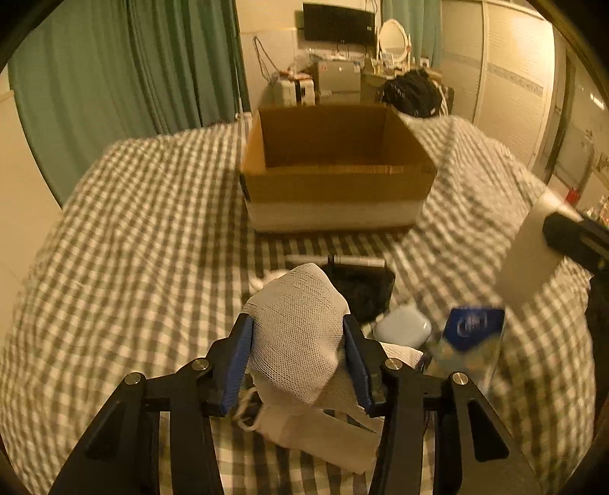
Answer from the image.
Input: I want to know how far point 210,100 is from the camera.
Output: The depth is 174.9 cm.
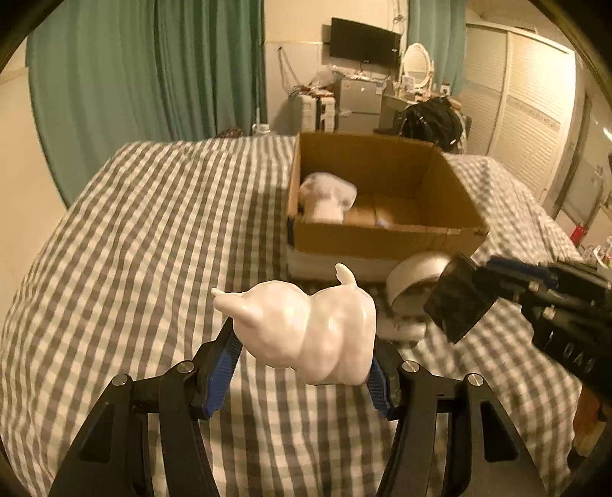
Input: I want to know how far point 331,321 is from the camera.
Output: The depth is 8.3 cm.
